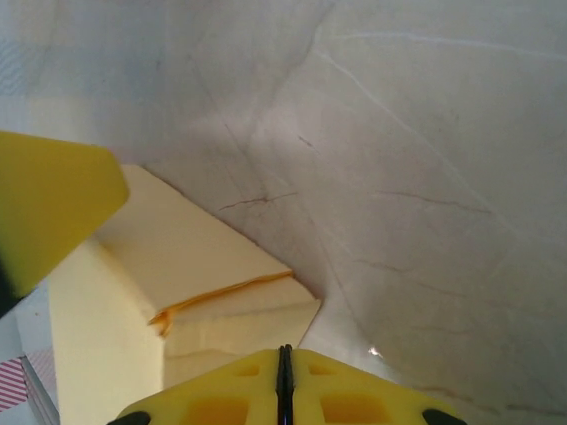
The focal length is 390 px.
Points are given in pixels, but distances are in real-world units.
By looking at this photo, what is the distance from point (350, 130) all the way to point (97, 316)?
0.087 meters

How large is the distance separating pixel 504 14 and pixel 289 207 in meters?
0.064

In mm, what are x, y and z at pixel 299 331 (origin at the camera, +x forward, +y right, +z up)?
(108, 4, -33)

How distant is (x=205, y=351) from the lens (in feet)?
0.299

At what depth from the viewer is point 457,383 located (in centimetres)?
7.9

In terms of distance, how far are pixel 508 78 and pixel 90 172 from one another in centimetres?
9.0

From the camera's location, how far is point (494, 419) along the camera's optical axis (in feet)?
0.246

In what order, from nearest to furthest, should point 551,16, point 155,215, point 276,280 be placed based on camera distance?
1. point 551,16
2. point 276,280
3. point 155,215

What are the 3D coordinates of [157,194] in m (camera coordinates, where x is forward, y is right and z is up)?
(0.146, -0.047, 0.007)

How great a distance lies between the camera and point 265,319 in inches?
3.79

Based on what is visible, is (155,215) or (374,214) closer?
(374,214)

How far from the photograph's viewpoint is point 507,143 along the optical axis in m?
0.067

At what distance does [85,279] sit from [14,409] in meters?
0.761

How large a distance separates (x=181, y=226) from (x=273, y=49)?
0.193 feet

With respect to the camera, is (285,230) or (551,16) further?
(285,230)

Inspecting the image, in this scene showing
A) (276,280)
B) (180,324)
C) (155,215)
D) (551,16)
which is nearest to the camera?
(551,16)

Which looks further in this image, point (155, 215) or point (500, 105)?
point (155, 215)

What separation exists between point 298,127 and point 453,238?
0.154 ft

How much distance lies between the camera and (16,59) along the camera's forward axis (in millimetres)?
326

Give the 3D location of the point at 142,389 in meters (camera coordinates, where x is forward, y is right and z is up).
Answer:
(0.097, -0.035, -0.044)

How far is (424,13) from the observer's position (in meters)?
0.074

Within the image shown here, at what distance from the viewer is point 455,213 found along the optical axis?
7.5cm

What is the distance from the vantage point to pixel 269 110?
10.8 centimetres
